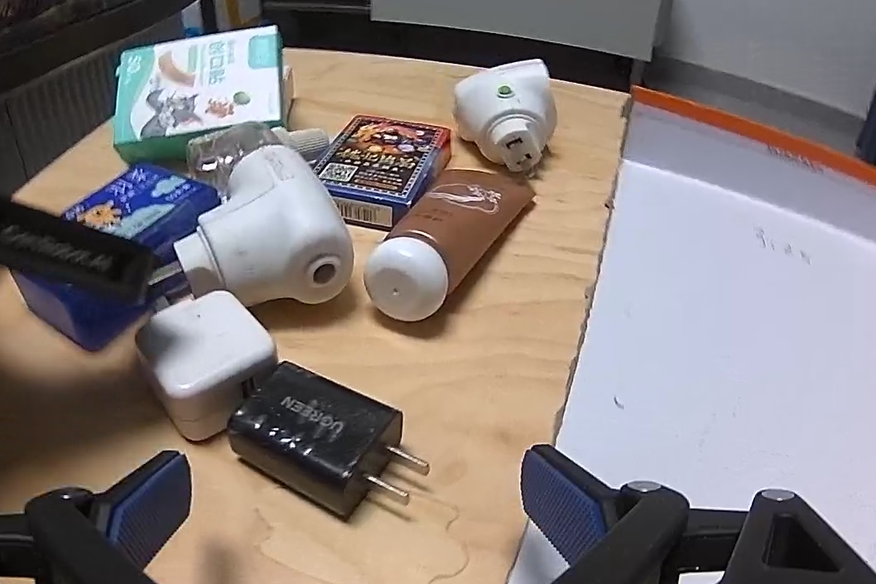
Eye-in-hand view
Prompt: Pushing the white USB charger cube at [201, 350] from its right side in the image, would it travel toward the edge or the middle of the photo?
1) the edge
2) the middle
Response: 1) the edge

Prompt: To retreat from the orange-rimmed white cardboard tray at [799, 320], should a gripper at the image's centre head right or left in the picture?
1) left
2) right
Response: 1) left

